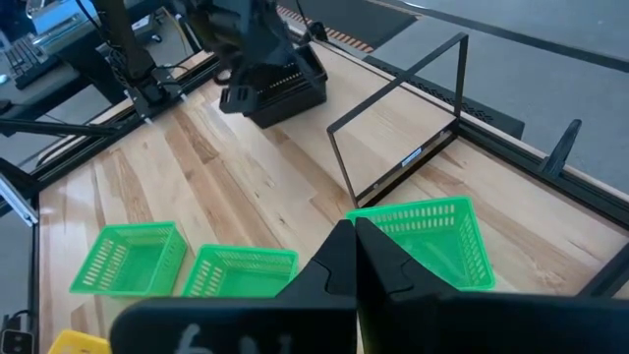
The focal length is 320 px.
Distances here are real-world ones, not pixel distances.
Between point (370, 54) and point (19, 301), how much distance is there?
6.939ft

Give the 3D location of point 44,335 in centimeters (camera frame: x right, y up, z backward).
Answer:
(-43.8, -25.1, -50.6)

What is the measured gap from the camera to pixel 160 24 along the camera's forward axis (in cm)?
350.1

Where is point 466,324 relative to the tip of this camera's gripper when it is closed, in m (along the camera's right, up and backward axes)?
(0.007, 0.001, 0.072)

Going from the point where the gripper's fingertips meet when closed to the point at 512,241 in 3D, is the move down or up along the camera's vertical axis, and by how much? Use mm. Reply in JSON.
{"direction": "down", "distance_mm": 58}

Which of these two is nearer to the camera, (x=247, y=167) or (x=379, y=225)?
(x=379, y=225)

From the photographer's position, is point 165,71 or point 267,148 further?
point 165,71

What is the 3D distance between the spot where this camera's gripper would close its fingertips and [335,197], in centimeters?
39.4

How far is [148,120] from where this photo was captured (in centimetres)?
81.3

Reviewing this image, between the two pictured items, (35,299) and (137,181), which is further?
(137,181)

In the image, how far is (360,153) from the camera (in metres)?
0.485

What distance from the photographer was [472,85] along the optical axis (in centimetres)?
170.6

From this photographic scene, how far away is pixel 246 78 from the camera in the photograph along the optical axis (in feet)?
1.576

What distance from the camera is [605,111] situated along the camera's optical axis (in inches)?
54.27

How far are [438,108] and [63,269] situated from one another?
2.356 feet

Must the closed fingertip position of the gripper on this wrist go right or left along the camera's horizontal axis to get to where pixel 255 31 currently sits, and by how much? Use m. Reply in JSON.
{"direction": "left", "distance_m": 0.086}

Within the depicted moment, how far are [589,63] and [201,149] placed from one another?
74.20 inches

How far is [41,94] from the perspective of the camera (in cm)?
99.7

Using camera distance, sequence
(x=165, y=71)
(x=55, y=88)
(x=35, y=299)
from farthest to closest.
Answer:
(x=55, y=88) > (x=165, y=71) > (x=35, y=299)

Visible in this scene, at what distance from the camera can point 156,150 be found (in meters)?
0.724

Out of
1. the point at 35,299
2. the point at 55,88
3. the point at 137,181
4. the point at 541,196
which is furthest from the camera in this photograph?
the point at 55,88

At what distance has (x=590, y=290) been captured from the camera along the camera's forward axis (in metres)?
0.324

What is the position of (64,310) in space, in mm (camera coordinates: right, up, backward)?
(-424, -219, -526)

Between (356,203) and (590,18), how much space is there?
2.150 meters

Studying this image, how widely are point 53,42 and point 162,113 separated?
1.739ft

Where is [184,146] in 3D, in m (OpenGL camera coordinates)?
(-0.297, 0.072, -0.703)

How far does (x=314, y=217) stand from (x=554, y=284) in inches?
12.17
